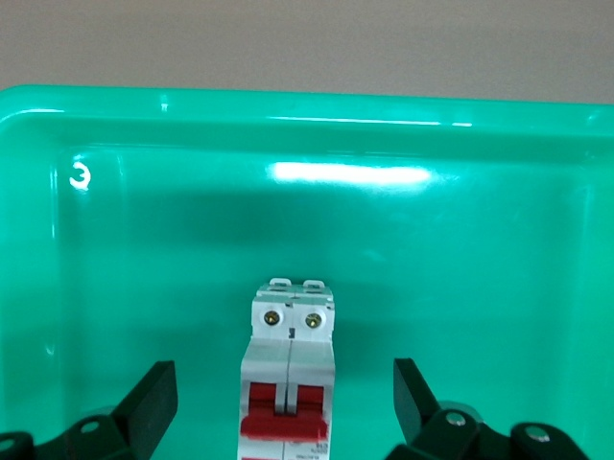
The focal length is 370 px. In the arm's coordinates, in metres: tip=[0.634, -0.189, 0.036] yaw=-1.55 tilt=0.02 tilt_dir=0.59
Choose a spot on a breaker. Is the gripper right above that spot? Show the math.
Breaker: pixel (289, 359)
Going straight down, the gripper lands at: (284, 366)
Offset right in the image: about 0.003 m
Offset up in the image: about 0.010 m
Image right, in the arm's axes = (cos(yaw), sin(yaw)) = (cos(-1.55), sin(-1.55)) = (0.021, -1.000)
Image up, in the arm's axes = (-sin(yaw), cos(yaw)) = (1.000, 0.021)
Move = offset right * image right + offset up * image up = 0.003 * (0.021, -1.000) + 0.010 * (1.000, 0.021) = (0.010, -0.003) m
New position = tip + move = (0.634, -0.189) + (0.010, -0.003) = (0.644, -0.192) m
Distance to move = sqrt(0.010^2 + (-0.003)^2) = 0.010 m
Lined up (within 0.02 m)? 0.010 < 0.02, so yes
